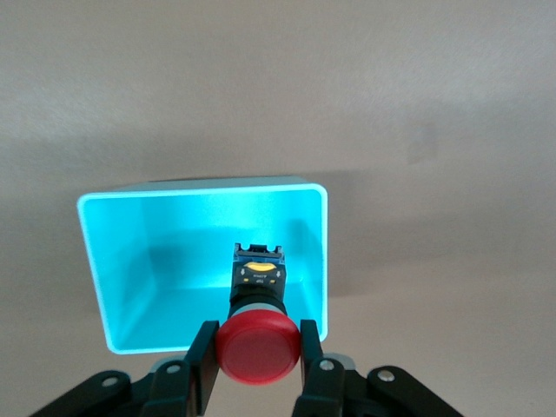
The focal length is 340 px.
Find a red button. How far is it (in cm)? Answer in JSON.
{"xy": [257, 342], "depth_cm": 13.9}
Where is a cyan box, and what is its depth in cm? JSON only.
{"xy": [161, 238], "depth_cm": 26.7}
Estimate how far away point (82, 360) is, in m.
0.296
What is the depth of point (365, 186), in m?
0.266
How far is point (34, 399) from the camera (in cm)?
30.5
